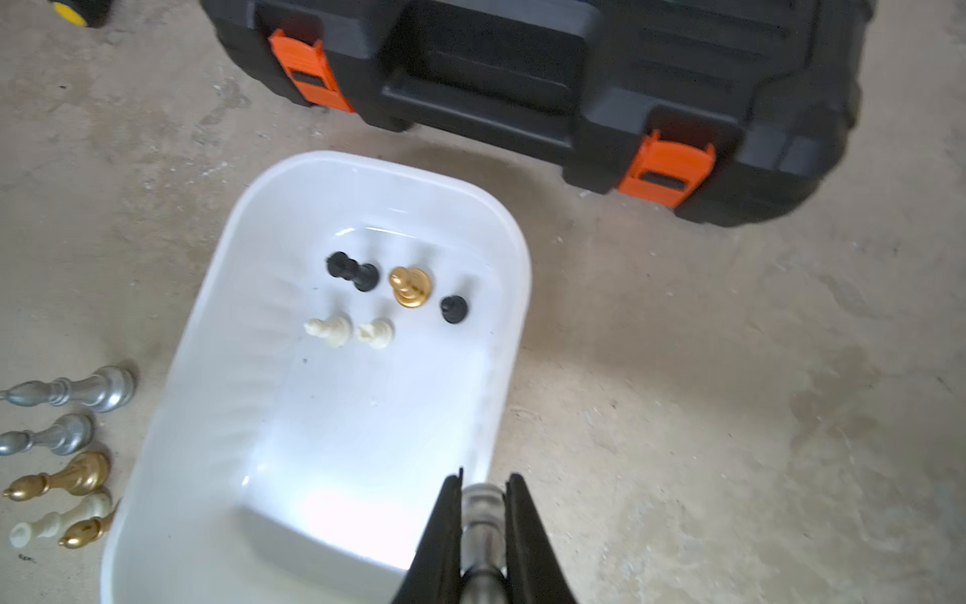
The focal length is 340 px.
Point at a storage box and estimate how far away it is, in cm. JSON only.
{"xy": [208, 366], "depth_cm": 18.3}
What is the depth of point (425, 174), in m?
0.18
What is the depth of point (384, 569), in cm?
20.5
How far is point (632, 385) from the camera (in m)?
0.21
